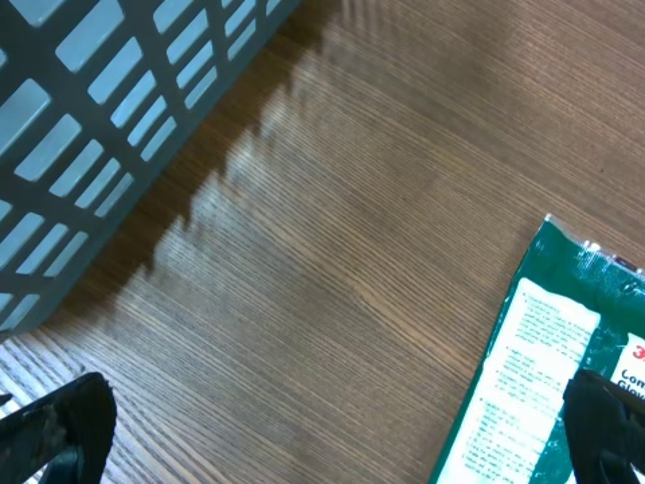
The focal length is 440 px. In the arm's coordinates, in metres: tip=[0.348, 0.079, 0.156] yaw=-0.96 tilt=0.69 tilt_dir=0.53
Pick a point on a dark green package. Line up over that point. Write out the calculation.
Dark green package: at (593, 316)
Where the gripper would land: (321, 363)
Error right in the picture ≈ 0.166 m
Error up in the picture ≈ 0.030 m
Picture right, in the arm's axes = (cos(yaw), sin(yaw)) = (cos(-0.96), sin(-0.96)) = (0.574, -0.819)
Picture up, in the arm's axes = (-sin(yaw), cos(yaw)) = (0.819, 0.574)
Move = error right × picture right + error up × picture up = 0.166 × (0.574, -0.819) + 0.030 × (0.819, 0.574) = (0.120, -0.119) m
New position = tip + move = (0.348, 0.079) + (0.120, -0.119) = (0.468, -0.040) m
Distance to move = √(0.120² + (-0.119)²) = 0.169 m
Lined up already (within 0.02 m)? 0.169 ≥ 0.02, so no
